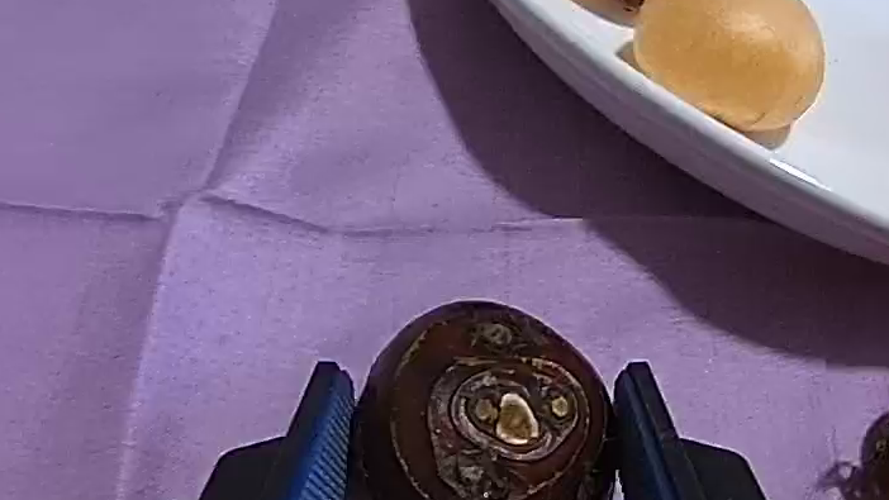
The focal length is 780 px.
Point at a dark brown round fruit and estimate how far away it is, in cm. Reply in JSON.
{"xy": [484, 462], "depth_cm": 10.2}
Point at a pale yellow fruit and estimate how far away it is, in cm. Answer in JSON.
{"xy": [723, 39], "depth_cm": 15.8}
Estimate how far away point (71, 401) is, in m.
0.121
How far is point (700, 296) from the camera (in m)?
0.153
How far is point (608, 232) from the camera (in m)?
0.161
